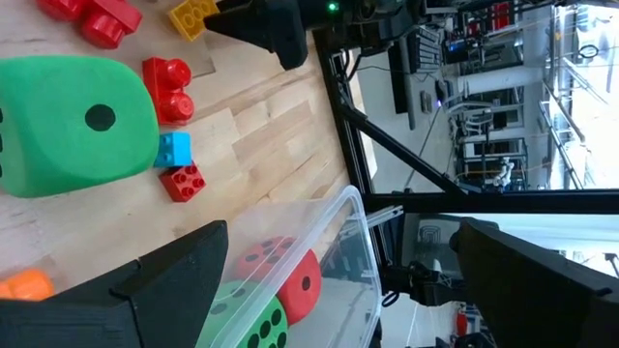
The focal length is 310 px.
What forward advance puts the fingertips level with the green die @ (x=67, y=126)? Approx. 79 millimetres
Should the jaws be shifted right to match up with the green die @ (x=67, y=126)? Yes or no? No
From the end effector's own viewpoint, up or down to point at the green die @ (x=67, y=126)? Up
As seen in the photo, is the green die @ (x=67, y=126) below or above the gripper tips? Above
